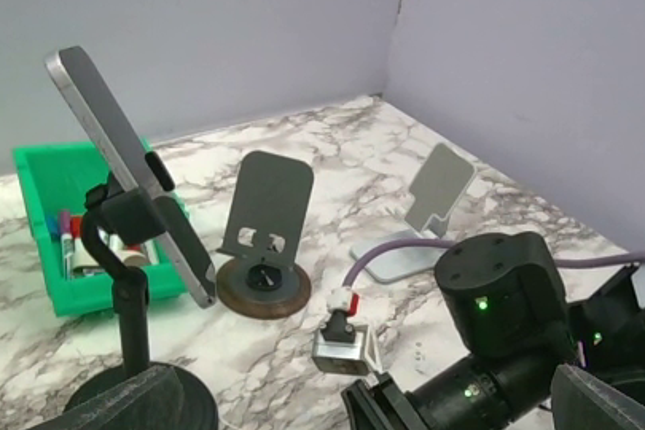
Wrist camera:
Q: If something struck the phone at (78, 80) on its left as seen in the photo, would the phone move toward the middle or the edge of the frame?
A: the middle
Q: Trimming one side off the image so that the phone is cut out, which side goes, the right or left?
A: left
